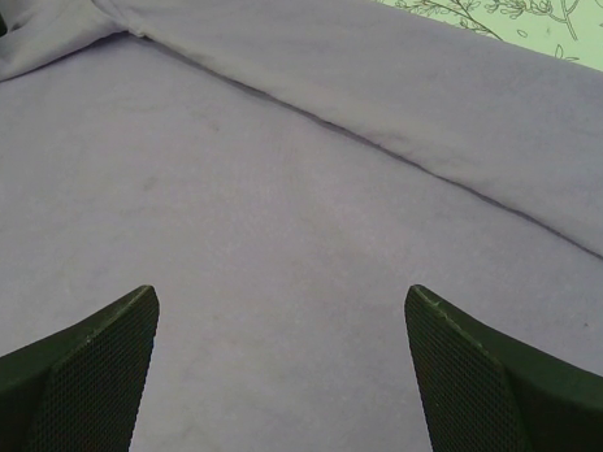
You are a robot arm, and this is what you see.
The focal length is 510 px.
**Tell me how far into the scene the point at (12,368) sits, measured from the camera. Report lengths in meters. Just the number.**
0.085

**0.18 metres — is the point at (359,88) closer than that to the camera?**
No.

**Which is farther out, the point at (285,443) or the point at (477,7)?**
point at (477,7)

